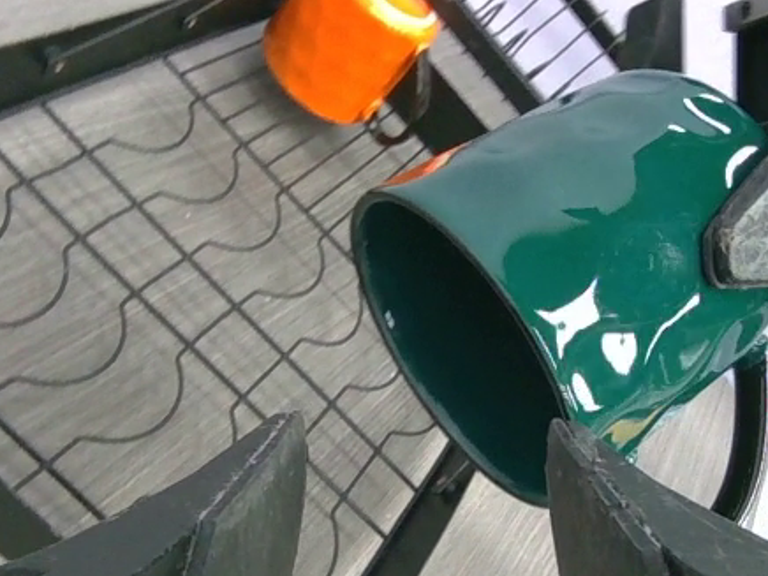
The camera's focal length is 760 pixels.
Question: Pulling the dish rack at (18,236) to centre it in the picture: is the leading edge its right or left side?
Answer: right

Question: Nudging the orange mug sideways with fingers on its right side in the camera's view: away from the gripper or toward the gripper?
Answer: away from the gripper

